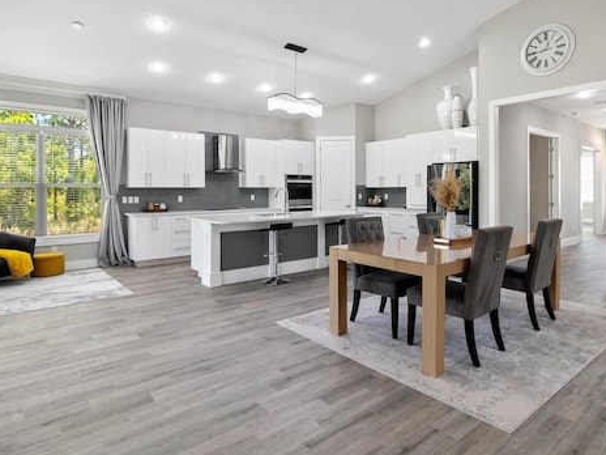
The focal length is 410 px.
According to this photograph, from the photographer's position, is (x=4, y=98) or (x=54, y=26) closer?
(x=54, y=26)

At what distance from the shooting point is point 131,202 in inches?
270

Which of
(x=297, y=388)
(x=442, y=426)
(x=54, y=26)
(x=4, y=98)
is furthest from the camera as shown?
(x=4, y=98)

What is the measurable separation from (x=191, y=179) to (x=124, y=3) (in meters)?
3.26

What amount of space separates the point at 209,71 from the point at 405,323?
4679 millimetres

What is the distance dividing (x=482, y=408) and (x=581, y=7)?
4789mm

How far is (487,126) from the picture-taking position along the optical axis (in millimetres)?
5493

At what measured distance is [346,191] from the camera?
7.94 meters

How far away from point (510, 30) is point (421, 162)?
2353 millimetres

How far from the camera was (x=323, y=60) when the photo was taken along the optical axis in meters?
6.01

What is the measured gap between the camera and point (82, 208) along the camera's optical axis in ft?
21.7

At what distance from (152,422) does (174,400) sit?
0.73 ft

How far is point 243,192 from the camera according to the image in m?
8.07

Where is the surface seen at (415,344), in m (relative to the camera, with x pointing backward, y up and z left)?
(-3.05, -0.86, -0.84)

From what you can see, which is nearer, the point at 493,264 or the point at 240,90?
the point at 493,264

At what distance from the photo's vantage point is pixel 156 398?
2379mm

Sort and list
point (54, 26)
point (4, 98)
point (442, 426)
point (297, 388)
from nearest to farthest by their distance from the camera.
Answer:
point (442, 426) → point (297, 388) → point (54, 26) → point (4, 98)

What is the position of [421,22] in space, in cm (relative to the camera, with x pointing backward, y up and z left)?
(-514, 266, -154)

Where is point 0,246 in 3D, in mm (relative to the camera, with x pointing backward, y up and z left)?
(-5629, -241, 4016)

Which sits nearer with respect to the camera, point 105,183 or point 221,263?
point 221,263

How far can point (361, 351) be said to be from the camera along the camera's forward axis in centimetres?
295

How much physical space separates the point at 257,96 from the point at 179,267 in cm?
324

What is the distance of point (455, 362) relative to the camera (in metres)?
2.72
